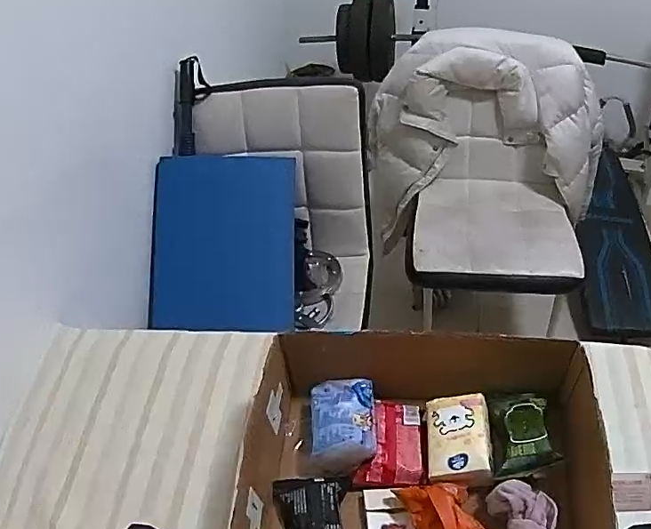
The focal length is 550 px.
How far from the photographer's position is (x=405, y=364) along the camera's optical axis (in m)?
0.574

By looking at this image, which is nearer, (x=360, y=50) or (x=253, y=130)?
(x=253, y=130)

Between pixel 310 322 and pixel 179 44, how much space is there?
67.7 cm

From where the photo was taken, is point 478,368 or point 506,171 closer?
point 478,368

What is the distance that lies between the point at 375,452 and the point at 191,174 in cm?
74.2

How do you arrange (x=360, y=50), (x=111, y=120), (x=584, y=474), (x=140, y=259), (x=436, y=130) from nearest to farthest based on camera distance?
1. (x=584, y=474)
2. (x=111, y=120)
3. (x=140, y=259)
4. (x=436, y=130)
5. (x=360, y=50)

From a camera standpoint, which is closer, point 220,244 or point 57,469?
point 57,469

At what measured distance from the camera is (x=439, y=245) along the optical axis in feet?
4.155

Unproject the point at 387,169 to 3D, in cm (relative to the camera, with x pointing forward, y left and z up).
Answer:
(147.0, -16.3, 26.3)

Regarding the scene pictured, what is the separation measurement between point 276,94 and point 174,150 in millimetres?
244

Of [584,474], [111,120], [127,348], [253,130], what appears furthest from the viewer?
[253,130]

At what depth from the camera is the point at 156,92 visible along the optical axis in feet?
3.372

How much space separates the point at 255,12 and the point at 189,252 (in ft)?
2.937

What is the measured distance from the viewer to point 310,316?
112.9cm

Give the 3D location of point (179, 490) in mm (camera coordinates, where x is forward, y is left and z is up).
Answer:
(556, 170, -244)

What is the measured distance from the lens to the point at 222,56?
4.400 feet

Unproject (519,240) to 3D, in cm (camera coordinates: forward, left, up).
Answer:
(125.8, -46.4, 6.8)

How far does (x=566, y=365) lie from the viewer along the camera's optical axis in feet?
1.777

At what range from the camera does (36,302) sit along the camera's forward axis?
0.717 metres

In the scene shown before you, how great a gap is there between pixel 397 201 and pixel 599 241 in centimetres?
71.3

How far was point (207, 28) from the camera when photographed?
48.34 inches

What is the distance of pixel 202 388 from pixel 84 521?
0.729ft

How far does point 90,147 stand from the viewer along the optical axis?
0.830 m
